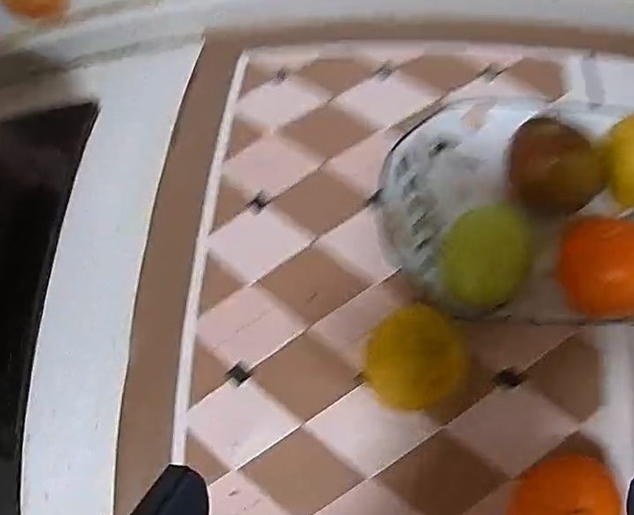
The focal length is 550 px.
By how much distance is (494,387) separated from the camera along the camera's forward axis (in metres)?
0.30

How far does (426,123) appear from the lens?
0.35 metres

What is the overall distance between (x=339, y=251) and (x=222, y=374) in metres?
0.11

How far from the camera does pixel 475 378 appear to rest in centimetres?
30.7

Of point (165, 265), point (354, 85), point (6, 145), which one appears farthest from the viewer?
point (6, 145)

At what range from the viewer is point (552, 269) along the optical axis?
317mm

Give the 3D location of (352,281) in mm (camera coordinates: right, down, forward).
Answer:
(23, 15, 346)

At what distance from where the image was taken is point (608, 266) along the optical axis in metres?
0.26

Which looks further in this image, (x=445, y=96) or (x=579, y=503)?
(x=445, y=96)

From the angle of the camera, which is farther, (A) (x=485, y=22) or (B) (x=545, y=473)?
(A) (x=485, y=22)

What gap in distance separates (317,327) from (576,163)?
0.613ft

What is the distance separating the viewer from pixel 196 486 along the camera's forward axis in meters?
0.10

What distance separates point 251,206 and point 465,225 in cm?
15.9

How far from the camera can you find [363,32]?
1.425 feet

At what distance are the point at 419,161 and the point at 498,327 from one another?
4.77 inches

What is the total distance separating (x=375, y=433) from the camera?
30.5 centimetres

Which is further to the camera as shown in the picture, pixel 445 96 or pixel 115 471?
pixel 445 96

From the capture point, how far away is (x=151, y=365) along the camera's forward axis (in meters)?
0.35

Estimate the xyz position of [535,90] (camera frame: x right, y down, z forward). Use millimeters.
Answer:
(164, -134, 384)

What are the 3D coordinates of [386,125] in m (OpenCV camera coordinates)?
(0.049, -0.098, 0.391)

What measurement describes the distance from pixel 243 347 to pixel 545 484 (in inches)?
7.86

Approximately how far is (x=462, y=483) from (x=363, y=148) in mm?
238

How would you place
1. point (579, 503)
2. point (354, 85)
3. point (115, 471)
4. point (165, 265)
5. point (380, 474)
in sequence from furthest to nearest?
point (354, 85) > point (165, 265) > point (115, 471) > point (380, 474) > point (579, 503)
